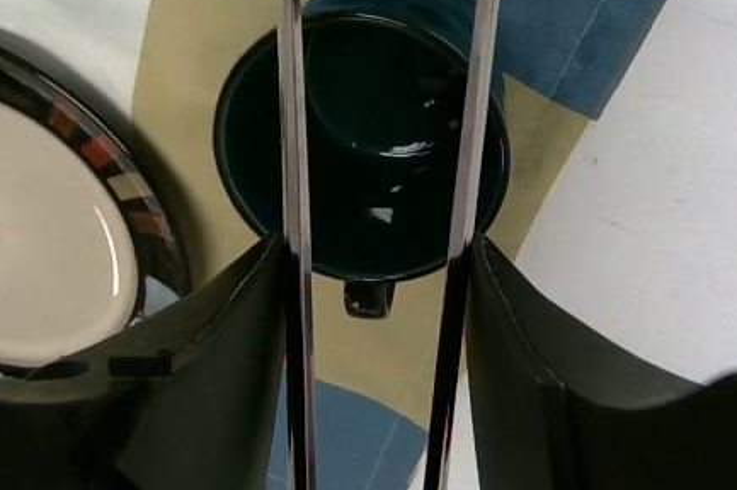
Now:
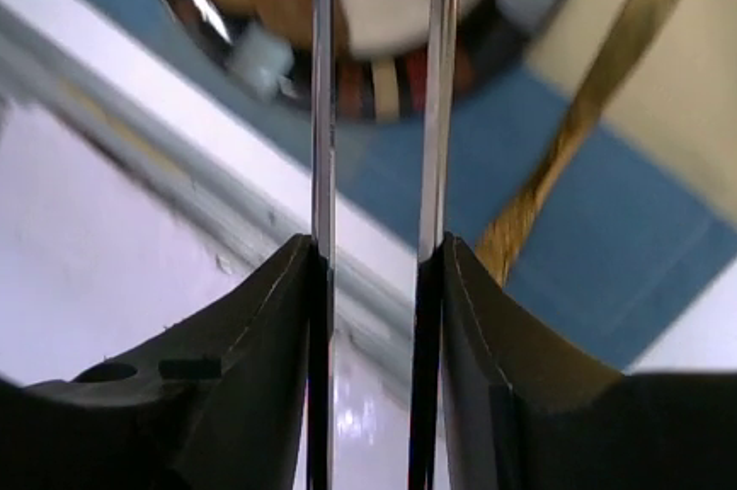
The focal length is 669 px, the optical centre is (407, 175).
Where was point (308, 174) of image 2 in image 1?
hidden
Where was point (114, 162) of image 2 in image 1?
out of view
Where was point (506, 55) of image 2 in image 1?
hidden
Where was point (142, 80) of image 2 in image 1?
out of view
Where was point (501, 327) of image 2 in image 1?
on the gripper
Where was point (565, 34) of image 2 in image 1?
hidden
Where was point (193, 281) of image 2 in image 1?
out of view
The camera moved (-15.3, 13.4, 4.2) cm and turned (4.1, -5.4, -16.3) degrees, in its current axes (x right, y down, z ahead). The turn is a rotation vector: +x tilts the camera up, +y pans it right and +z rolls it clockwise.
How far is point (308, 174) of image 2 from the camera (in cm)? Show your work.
Same point in image 1: hidden, so can't triangulate
Depth ≈ 36.7 cm
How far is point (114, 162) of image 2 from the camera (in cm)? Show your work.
Same point in image 1: out of view, so can't triangulate
Depth ≈ 40.8 cm
